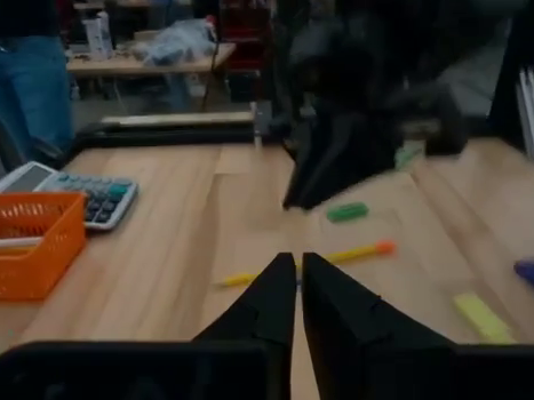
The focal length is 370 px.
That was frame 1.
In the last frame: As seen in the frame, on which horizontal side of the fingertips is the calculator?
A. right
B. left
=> B
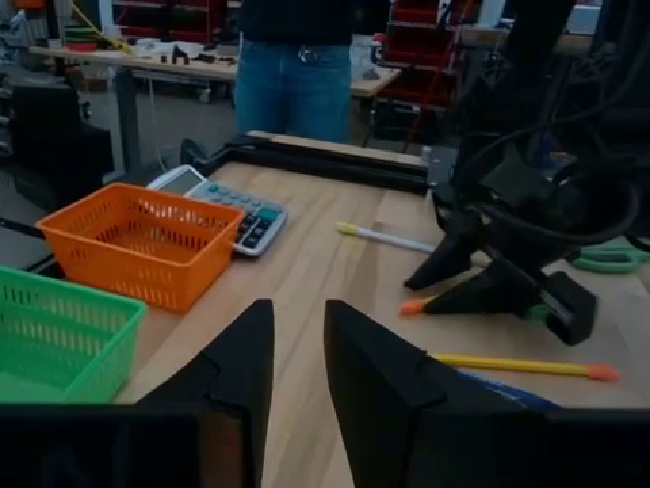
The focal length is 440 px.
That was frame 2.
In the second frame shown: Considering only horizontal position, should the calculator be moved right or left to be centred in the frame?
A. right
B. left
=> A
